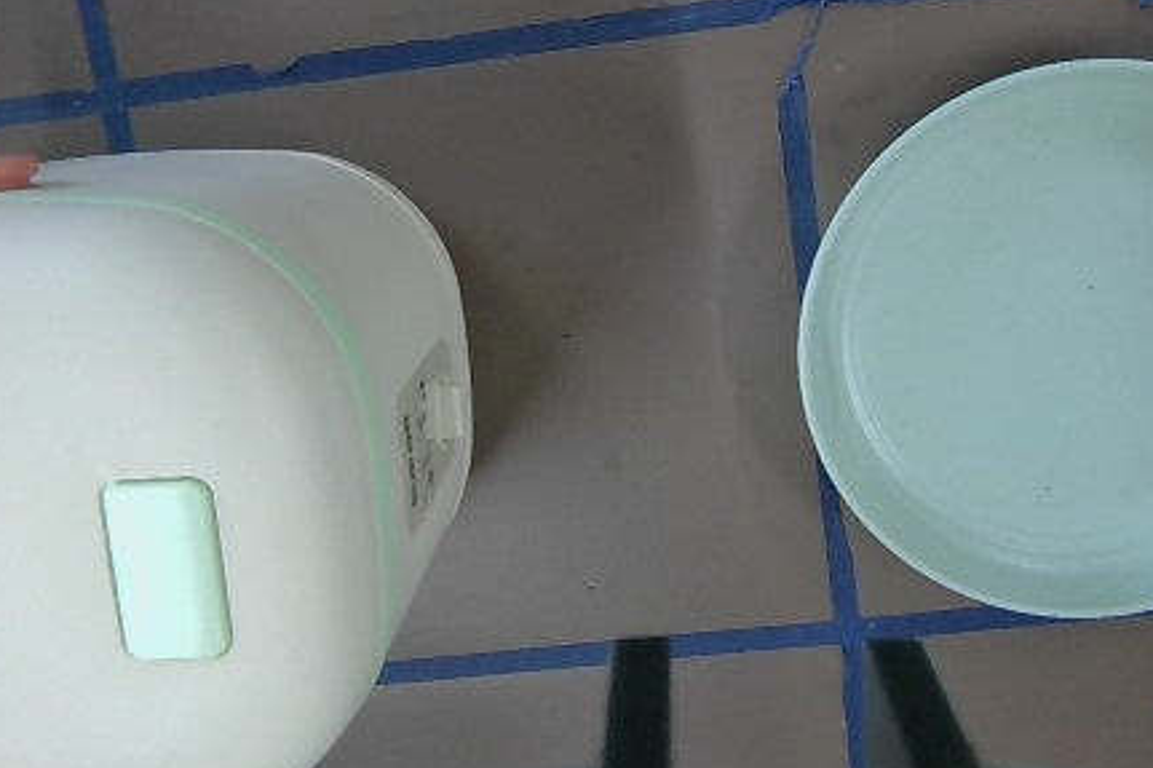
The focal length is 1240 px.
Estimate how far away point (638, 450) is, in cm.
46.8
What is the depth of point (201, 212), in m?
0.299
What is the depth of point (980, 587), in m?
0.454
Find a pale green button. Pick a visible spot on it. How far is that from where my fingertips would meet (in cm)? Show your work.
Where the fingertips would meet: at (768, 724), depth ≈ 16.0 cm
Pale green button: at (161, 520), depth ≈ 28.2 cm
Ahead = object depth − fingertip depth = 28.2 − 16.0 = 12.2 cm
Right of the fingertips ≈ -13.0 cm
Down from the fingertips ≈ 0.0 cm
Total distance = √(ahead² + right² + down²) = √(12.2² + (-13.0)² + 0.0²) = 17.8 cm
